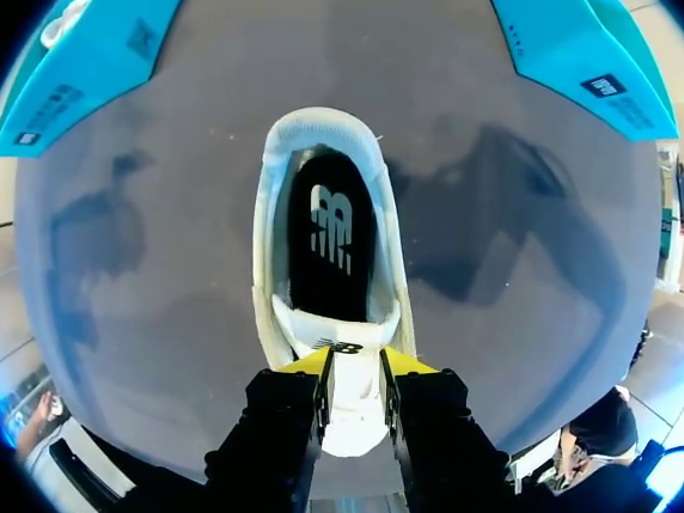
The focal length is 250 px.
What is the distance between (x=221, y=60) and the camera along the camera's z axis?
0.17 m

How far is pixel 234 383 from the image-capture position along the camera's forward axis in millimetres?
231

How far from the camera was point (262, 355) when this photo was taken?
0.22 metres

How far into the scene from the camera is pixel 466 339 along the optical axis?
0.23m

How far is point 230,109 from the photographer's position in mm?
179

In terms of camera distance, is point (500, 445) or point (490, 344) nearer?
point (490, 344)

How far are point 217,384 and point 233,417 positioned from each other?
0.06 meters

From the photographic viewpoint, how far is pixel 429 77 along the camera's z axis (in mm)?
180

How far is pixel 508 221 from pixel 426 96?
14.6cm

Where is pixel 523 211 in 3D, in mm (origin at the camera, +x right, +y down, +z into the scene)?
(186, -47, 209)

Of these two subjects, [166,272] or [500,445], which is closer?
[166,272]

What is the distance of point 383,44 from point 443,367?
33.4cm

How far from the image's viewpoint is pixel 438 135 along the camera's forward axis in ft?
0.63

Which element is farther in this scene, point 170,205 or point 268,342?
point 170,205

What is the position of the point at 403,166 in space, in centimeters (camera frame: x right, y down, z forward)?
(5.1, -7.5, 19.7)

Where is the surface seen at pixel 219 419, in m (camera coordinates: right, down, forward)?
(-0.159, 0.204, 0.242)

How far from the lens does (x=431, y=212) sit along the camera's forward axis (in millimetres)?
205

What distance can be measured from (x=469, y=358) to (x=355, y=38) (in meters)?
0.35

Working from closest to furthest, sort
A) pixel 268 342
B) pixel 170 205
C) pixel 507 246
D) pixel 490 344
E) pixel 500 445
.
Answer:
pixel 268 342 → pixel 170 205 → pixel 507 246 → pixel 490 344 → pixel 500 445

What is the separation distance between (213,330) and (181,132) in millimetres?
193

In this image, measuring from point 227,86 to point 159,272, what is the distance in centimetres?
18.8

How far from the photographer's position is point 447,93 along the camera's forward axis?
0.603ft

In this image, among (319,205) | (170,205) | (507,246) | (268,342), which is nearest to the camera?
(268,342)
